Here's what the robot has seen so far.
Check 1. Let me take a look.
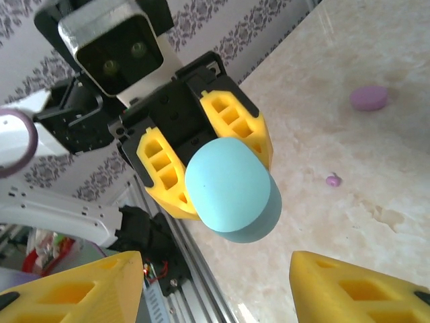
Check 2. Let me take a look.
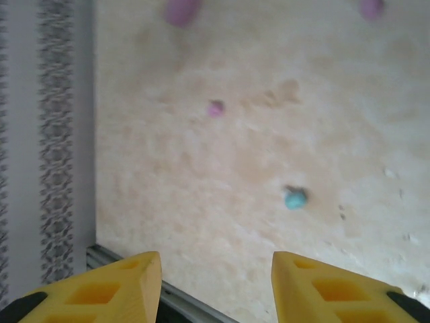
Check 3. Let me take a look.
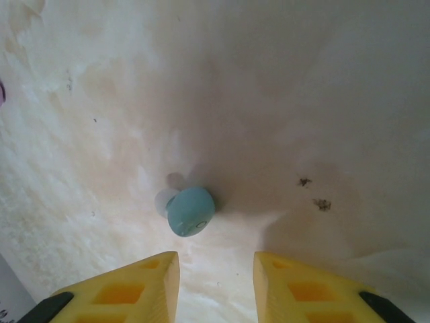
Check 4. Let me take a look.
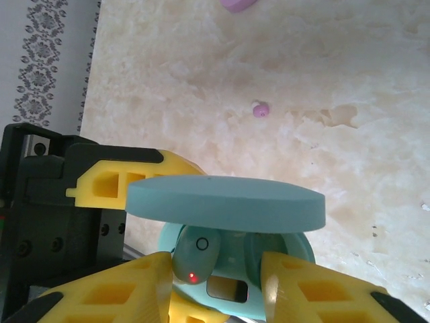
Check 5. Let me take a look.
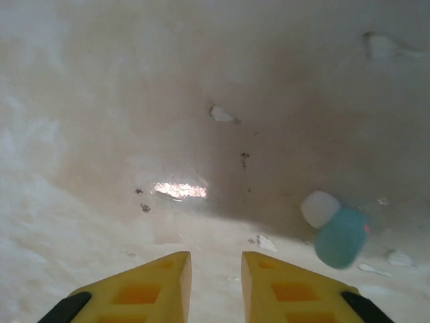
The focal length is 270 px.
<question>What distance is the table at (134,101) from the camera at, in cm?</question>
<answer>10.1 centimetres</answer>
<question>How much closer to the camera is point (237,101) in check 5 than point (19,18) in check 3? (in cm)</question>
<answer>3.0 centimetres</answer>
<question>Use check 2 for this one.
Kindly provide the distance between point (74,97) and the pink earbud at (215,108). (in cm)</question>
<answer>50.0 centimetres</answer>
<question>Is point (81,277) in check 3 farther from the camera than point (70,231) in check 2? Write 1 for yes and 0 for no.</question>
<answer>0</answer>
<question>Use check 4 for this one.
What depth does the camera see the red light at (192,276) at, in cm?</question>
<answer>8.7 centimetres</answer>
